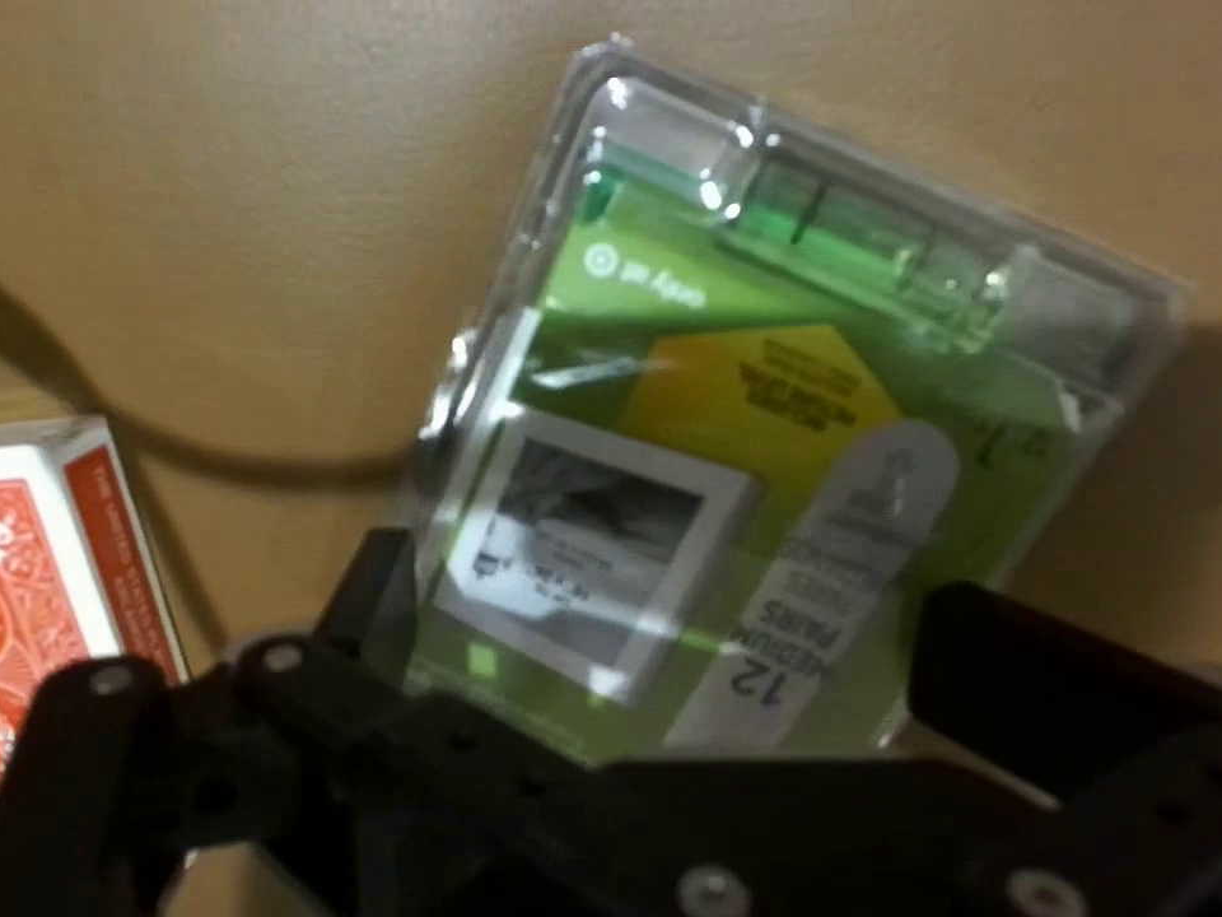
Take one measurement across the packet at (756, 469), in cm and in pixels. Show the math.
Physical span ~ 9.4 cm
Endpoints: (454, 341), (1004, 574)
Span in pixels = sqrt((1004 - 454)**2 + (574 - 341)**2) = 597 px
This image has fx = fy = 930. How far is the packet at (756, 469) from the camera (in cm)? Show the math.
Distance = focal length * physical span / span in pixels = 930 * 9.4 / 597 = 14.6 cm
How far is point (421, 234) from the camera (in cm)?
16.1
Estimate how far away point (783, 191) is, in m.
0.139
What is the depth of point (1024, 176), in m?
0.139
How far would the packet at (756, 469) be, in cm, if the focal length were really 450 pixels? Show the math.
Distance = focal length * physical span / span in pixels = 450 * 9.4 / 597 = 7.1 cm
